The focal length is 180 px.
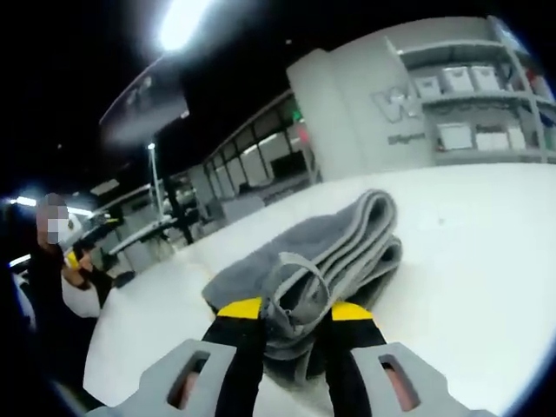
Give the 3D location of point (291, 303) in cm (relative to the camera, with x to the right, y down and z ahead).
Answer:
(0.1, 5.3, 10.3)

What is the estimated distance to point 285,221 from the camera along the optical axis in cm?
53.4

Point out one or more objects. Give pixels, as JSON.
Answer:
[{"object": "towel", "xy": [321, 248]}]

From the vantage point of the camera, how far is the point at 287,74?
233.2cm

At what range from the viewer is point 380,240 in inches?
5.18

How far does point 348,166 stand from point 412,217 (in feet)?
7.550

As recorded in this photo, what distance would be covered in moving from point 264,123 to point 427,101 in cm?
354.7

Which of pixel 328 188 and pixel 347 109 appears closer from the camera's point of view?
pixel 328 188

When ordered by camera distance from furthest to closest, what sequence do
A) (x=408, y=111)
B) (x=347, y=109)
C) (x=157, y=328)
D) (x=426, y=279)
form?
(x=347, y=109), (x=408, y=111), (x=157, y=328), (x=426, y=279)

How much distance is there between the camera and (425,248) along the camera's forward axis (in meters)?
0.194

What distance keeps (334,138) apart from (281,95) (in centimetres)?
189.3

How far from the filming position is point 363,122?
2.158 m

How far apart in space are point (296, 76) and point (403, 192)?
277.6 cm

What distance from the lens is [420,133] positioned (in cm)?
170.6

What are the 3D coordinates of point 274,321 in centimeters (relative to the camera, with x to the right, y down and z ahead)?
(-0.8, 5.7, 8.8)

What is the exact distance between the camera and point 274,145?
4.007 metres

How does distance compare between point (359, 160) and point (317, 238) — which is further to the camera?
point (359, 160)

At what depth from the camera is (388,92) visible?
174.5cm
